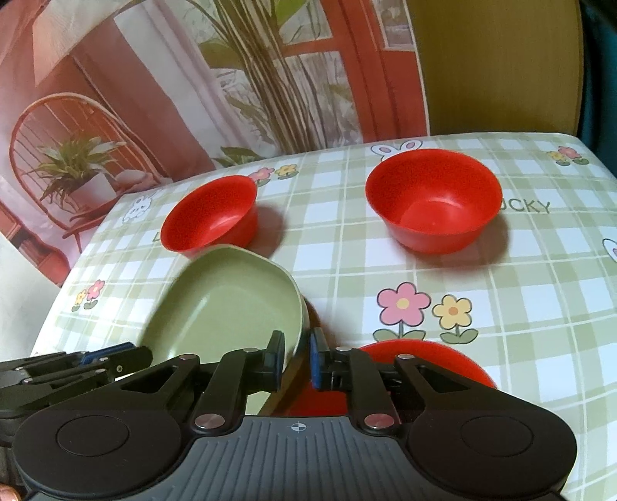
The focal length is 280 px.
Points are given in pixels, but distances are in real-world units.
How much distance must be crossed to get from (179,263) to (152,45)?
13.74 inches

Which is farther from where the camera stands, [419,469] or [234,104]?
[234,104]

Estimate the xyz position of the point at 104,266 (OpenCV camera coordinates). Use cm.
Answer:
(-31.7, -0.2, 40.7)

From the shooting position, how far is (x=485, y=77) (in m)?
0.298

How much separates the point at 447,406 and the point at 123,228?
1.815ft

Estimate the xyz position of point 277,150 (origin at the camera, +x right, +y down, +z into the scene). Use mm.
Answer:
(-31, -211, 494)

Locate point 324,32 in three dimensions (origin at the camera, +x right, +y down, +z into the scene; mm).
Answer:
(39, -321, 296)

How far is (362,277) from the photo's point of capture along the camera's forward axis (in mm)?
244

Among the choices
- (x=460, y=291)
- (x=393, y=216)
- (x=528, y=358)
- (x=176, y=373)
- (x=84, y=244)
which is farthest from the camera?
(x=84, y=244)

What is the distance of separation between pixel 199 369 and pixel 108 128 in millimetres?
575

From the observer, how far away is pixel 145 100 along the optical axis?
0.396m

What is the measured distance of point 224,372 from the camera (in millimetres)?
79

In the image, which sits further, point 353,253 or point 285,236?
point 285,236

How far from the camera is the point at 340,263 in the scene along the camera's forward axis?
10.29 inches

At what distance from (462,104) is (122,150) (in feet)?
2.093

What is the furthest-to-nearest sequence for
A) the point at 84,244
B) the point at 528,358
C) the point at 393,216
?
the point at 84,244 > the point at 393,216 > the point at 528,358

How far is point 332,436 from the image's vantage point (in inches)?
2.05

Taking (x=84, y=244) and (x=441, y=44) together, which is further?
(x=84, y=244)

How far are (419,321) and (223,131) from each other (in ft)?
1.456

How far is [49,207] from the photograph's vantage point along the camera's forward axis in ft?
1.900

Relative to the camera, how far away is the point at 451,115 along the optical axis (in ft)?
1.186

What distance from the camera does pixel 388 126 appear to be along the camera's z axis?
15.71 inches

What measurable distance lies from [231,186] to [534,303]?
0.330 m
